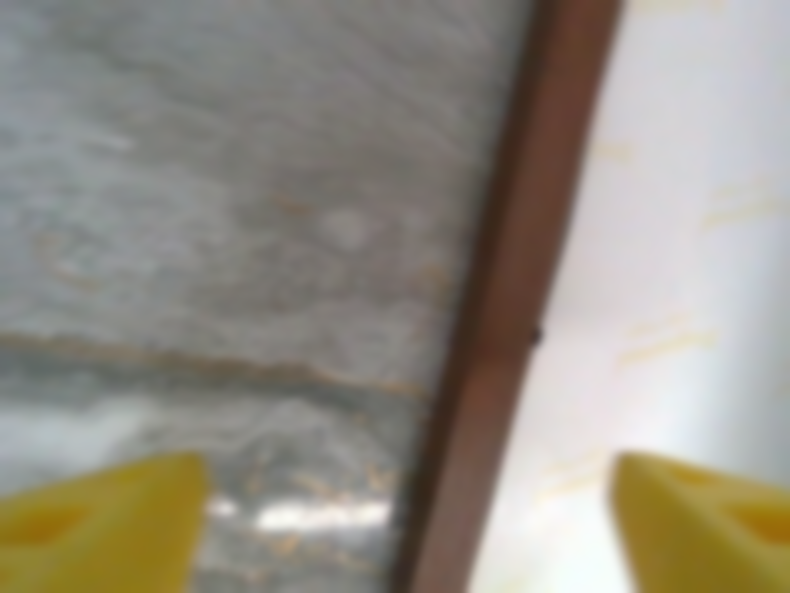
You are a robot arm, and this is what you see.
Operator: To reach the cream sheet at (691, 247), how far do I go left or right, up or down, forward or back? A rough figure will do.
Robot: Relative to the gripper's fingertips, the cream sheet at (691, 247) is positioned 8 cm right, 3 cm up and 6 cm forward.
